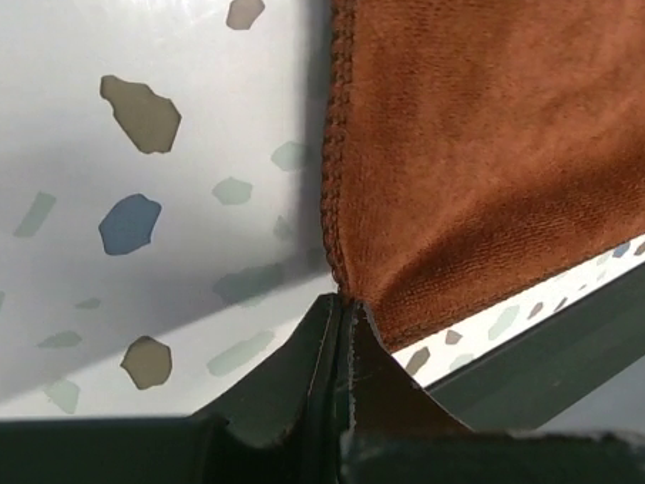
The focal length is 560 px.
| farther one between the surface at 316,292 and the surface at 518,376 | The surface at 518,376. |
| the surface at 602,283 vs the surface at 190,302 nearer camera | The surface at 190,302. |
| measured distance the surface at 316,292 to the surface at 190,302 | 0.04 m. |
| depth at the surface at 607,373 | 0.36 m. |
| farther from viewpoint the surface at 167,404 vs the surface at 10,319 | The surface at 167,404. |
| Distance (the surface at 167,404, the surface at 518,376) | 0.19 m. |
